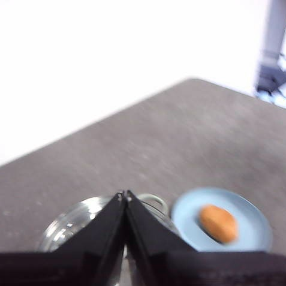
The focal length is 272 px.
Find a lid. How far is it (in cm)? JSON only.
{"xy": [75, 225], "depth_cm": 48.3}
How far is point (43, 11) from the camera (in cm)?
72.7
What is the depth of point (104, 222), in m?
0.096
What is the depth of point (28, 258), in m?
0.056
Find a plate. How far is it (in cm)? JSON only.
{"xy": [246, 210], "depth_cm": 61.8}
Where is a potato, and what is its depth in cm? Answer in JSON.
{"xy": [219, 223], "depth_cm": 55.5}
